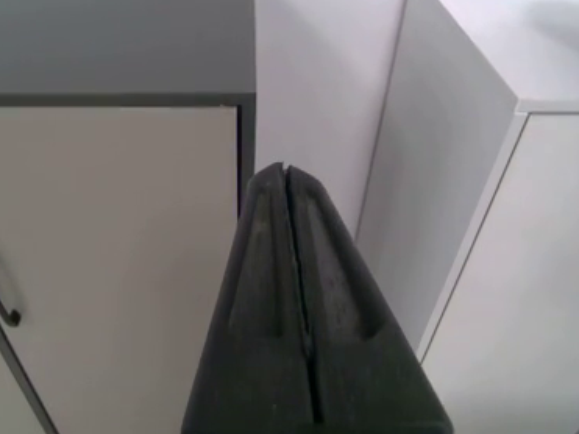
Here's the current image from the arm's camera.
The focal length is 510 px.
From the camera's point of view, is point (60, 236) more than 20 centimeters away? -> yep
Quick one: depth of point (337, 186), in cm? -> 74.7 centimeters.
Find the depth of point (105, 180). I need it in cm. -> Point (105, 180) sits about 36.9 centimeters away.
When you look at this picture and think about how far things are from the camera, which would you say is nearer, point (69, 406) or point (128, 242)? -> Looks like point (128, 242).
